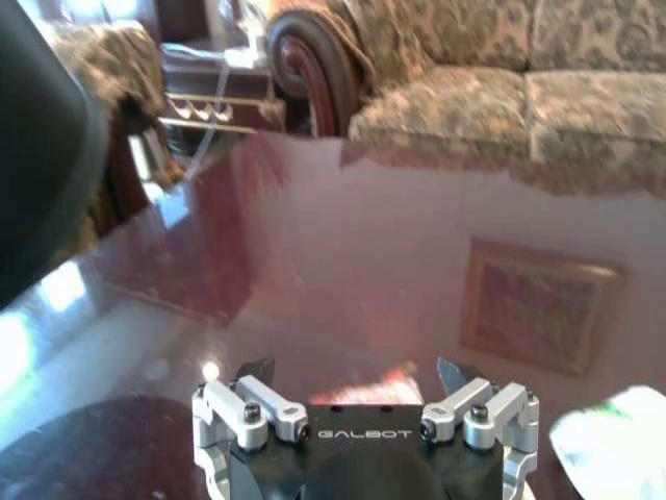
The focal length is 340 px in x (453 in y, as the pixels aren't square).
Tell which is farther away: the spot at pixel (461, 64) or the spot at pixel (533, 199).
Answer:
spot at pixel (461, 64)
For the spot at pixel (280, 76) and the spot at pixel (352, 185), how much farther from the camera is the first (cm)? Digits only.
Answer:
59.2
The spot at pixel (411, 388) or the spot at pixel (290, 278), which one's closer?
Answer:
spot at pixel (411, 388)
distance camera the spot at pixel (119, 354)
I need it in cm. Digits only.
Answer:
32.0
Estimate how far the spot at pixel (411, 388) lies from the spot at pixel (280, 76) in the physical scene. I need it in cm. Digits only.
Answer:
105.3
